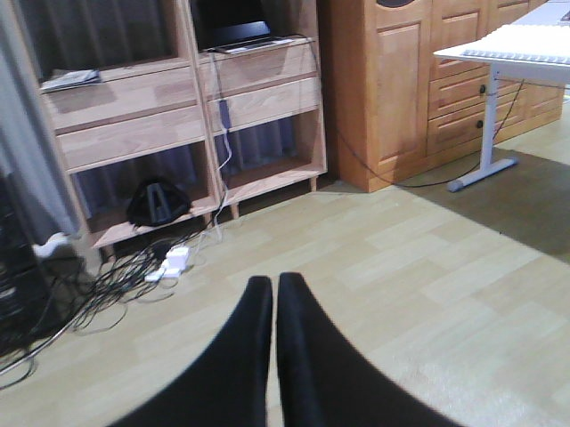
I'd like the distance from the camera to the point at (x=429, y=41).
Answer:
About 2.09 m.
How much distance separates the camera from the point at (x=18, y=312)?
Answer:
About 1.46 m.
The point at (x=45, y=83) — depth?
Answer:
About 1.57 m.
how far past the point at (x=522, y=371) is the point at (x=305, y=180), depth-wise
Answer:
About 1.23 m.
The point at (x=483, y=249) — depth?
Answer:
About 1.70 m.
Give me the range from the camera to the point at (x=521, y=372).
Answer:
About 1.19 m.
